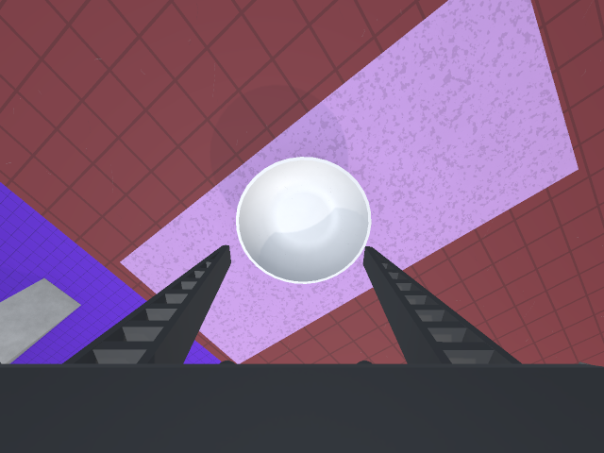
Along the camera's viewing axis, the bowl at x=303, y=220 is twenty-seven centimetres out.
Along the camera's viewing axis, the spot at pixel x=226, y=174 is twenty-five centimetres out.
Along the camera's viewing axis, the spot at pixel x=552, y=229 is twenty-eight centimetres out.
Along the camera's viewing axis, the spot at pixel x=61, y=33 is twenty-one centimetres out.
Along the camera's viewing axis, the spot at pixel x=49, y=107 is twenty-three centimetres out.
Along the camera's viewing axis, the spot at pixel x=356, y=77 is twenty-two centimetres out.
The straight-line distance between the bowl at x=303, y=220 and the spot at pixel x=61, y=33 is twenty-eight centimetres.
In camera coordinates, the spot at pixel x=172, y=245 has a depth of twenty-eight centimetres.
